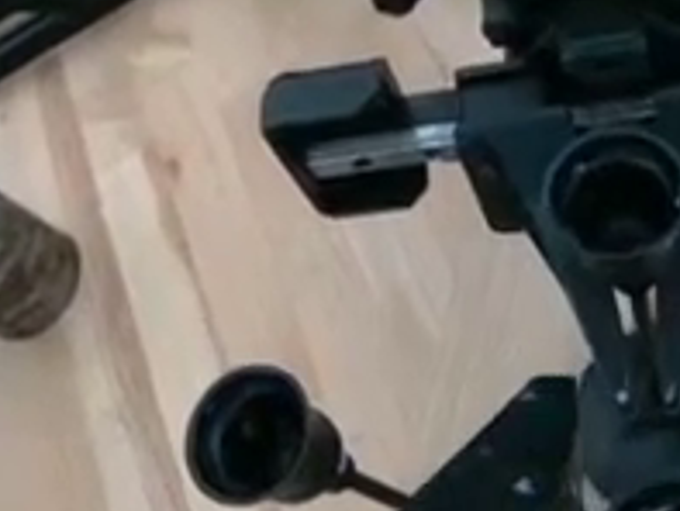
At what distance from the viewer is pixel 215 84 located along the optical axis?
2.493ft

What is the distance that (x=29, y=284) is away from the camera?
708 millimetres

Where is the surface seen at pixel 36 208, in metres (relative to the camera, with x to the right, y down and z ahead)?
(-0.197, -0.032, 0.783)

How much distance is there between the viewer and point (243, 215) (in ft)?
2.311

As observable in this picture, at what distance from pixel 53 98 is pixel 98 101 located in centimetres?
4.1

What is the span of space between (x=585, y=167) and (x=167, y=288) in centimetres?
46.8

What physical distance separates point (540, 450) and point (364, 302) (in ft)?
1.823

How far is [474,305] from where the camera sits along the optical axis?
588 mm

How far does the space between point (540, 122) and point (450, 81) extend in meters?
0.406

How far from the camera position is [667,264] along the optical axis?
0.261m

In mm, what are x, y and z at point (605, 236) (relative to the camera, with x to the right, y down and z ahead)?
(66, -5, 268)

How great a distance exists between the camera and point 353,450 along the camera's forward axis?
1.985ft

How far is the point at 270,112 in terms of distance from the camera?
0.298m

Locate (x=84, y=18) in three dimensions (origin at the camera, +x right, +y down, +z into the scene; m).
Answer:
(-0.179, -0.170, 0.835)

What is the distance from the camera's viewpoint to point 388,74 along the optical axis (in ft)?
0.974

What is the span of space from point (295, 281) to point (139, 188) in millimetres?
146

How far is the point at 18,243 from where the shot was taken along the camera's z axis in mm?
698
